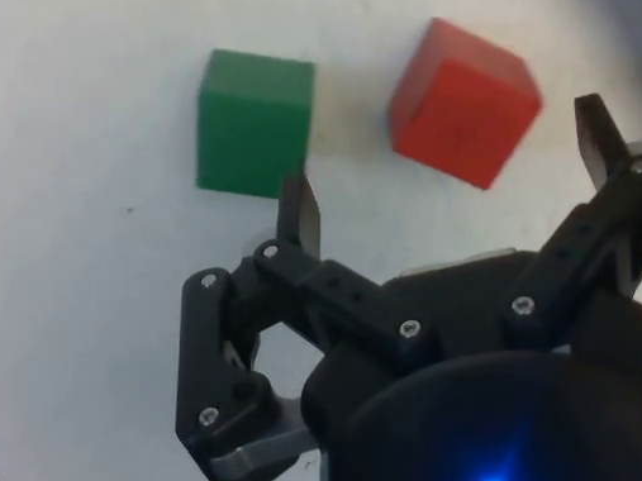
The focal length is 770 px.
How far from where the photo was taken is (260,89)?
34.0 centimetres

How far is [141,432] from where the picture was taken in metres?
0.523

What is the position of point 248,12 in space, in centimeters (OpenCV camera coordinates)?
(-3.4, -10.6, 36.2)

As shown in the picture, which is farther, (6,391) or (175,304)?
(6,391)

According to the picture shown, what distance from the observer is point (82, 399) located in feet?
1.669

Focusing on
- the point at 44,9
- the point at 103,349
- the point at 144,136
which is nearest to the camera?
the point at 44,9

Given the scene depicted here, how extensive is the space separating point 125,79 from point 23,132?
6.5cm

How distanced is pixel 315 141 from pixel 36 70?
141 millimetres

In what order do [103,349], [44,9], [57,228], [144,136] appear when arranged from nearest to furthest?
[44,9]
[144,136]
[57,228]
[103,349]

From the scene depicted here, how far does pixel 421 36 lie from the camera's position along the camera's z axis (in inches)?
14.34

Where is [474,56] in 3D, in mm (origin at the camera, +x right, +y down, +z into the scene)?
(66, -80, 335)

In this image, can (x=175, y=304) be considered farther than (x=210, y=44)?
Yes

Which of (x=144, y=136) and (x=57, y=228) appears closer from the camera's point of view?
(x=144, y=136)

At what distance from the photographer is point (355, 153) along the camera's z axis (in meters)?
0.399

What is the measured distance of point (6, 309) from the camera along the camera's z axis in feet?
1.538

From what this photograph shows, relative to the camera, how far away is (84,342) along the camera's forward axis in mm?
481

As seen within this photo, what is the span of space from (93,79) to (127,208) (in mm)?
74

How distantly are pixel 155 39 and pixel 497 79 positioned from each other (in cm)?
16.3

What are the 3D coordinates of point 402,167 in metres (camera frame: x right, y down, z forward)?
(0.042, -0.038, 0.402)

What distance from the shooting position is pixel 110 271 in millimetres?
450

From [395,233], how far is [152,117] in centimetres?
14.3

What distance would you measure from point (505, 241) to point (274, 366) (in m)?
0.164

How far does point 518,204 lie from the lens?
41.1 centimetres
